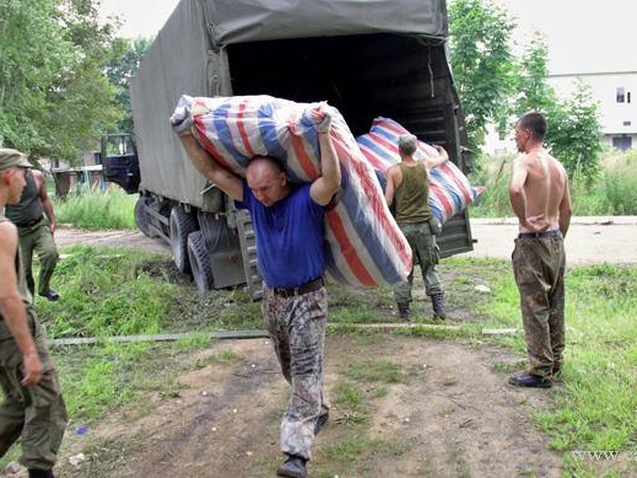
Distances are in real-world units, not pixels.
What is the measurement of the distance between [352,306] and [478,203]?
8.66 metres

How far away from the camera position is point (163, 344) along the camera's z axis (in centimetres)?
510

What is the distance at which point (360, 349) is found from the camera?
182 inches

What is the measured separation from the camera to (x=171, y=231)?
8.01 metres

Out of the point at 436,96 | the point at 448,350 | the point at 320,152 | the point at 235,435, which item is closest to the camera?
the point at 320,152

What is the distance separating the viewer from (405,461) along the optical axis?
9.57ft

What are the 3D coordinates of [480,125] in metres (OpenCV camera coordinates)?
(3.23, -2.25, 11.00)

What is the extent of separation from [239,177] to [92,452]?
1820mm

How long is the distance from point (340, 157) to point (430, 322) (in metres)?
2.93

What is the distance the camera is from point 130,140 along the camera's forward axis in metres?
11.6

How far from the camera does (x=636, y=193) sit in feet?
38.7

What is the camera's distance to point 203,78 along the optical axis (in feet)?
16.0

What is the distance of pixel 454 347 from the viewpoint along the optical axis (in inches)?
177

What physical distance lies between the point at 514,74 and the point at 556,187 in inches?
335

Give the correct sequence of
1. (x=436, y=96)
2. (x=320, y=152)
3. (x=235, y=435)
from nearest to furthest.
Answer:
(x=320, y=152) → (x=235, y=435) → (x=436, y=96)

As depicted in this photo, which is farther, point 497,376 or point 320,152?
point 497,376

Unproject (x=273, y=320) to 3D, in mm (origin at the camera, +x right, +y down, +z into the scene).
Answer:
(-239, 427, 2933)

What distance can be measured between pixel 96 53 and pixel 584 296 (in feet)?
71.3

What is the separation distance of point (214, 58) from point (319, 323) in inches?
113

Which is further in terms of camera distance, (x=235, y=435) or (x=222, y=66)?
(x=222, y=66)

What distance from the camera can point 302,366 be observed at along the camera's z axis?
9.04 feet

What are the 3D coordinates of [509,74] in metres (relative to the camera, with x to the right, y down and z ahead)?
(3.76, -3.23, 10.81)

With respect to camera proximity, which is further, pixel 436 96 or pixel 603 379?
pixel 436 96
